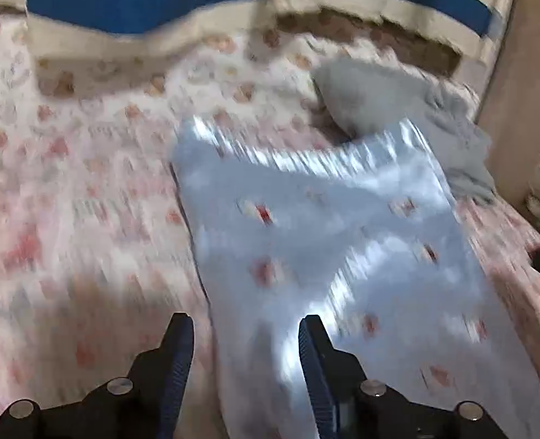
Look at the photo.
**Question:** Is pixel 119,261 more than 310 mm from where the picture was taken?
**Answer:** no

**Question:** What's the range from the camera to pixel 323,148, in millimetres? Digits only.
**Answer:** 475

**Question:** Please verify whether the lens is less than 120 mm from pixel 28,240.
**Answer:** no

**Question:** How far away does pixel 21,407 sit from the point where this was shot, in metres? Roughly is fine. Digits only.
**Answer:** 0.06

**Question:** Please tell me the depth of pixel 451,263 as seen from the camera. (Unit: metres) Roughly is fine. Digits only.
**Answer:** 0.29

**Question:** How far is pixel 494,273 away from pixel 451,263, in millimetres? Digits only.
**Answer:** 88

